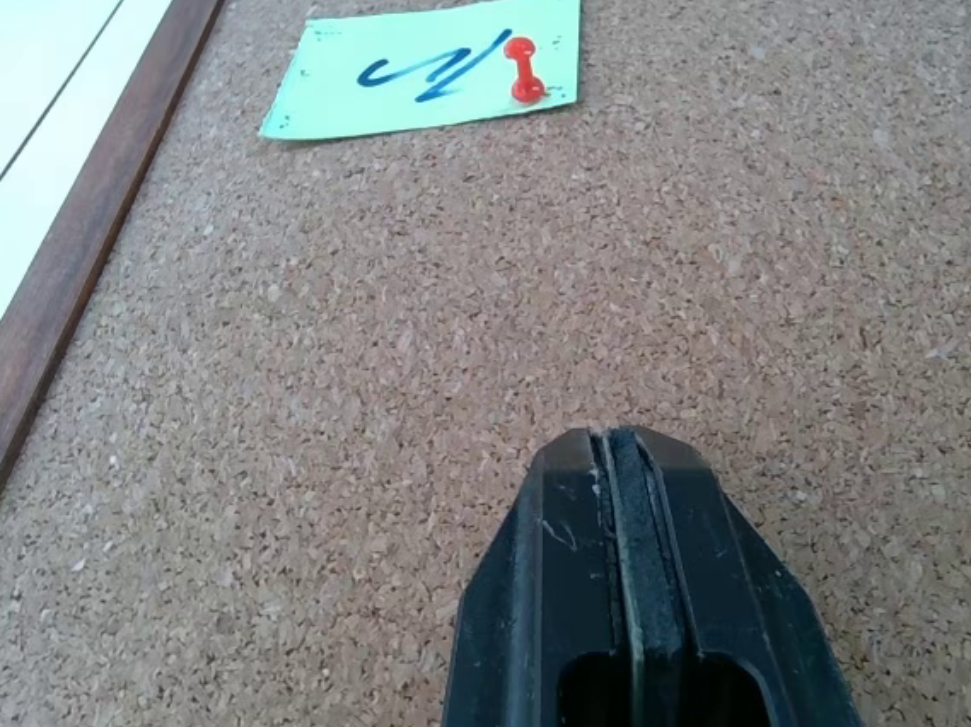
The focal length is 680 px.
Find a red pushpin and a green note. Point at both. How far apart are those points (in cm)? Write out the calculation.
Red pushpin: pixel (529, 89), depth ≈ 15.9 cm
Green note: pixel (412, 70), depth ≈ 17.2 cm
Gap in the image plane ≈ 3.2 cm
Depth gap = 17.2 − 15.9 = 1.3 cm
Distance = √(gap in the image plane² + depth gap²) = √(3.2² + 1.3²) = 3.5 cm
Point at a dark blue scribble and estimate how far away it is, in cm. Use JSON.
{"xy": [456, 55], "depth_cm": 17.2}
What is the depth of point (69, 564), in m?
0.11
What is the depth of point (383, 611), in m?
0.10
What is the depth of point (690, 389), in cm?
11.2
